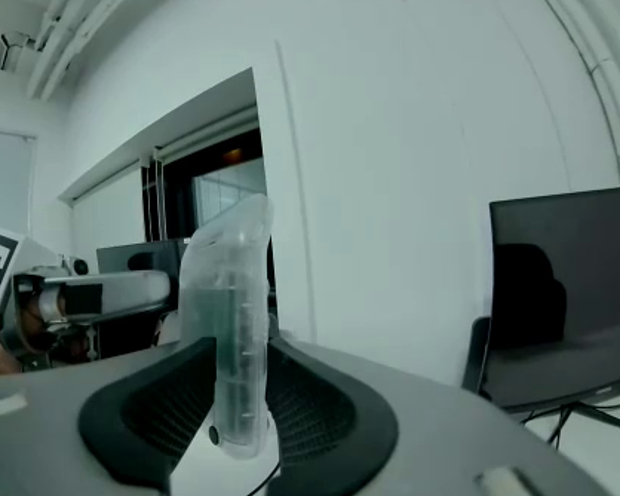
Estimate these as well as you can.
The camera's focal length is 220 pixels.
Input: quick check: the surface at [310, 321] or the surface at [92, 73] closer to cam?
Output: surface at [310, 321]
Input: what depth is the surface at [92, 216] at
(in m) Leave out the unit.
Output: 1.201
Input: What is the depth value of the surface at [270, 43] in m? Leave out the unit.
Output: 0.588
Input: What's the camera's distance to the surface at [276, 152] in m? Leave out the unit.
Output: 0.611
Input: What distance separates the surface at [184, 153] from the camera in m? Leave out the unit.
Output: 0.945
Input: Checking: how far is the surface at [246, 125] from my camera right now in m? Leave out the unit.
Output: 0.843
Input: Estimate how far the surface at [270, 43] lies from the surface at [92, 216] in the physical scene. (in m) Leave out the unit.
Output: 1.747
